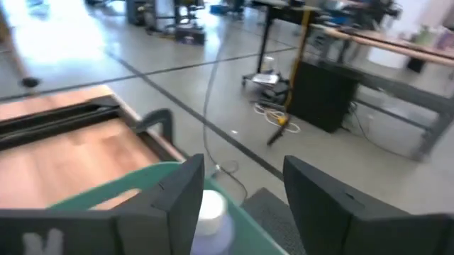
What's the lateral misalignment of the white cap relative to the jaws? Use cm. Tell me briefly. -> Roughly 1.9 cm left.
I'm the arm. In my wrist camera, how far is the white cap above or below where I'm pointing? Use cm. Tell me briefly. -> Looks like 6.0 cm down.
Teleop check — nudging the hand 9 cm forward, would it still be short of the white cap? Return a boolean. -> false
